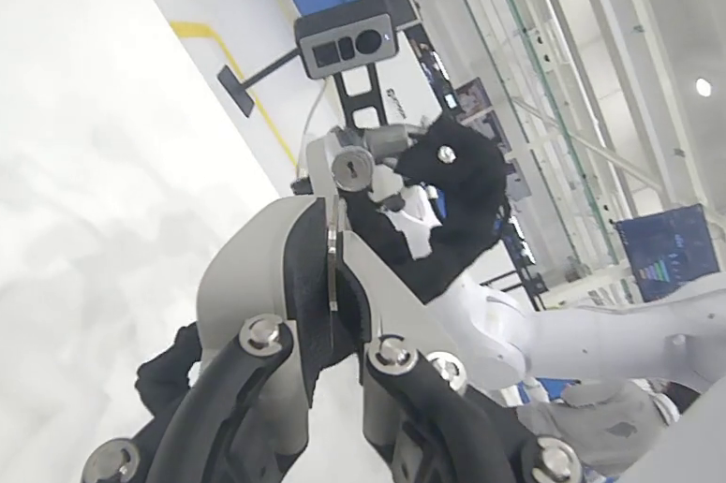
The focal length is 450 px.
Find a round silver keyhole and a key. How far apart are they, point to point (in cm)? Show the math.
Round silver keyhole: at (351, 169), depth ≈ 20.5 cm
Key: at (331, 258), depth ≈ 13.0 cm
Difference in the image plane ≈ 3.7 cm
Depth difference = 20.5 - 13.0 = 7.5 cm
Total distance = sqrt(difference in the image plane^2 + depth difference^2) = sqrt(3.7^2 + 7.5^2) = 8.4 cm
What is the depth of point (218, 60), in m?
2.741
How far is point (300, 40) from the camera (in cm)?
29.7
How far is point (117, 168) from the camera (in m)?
0.443
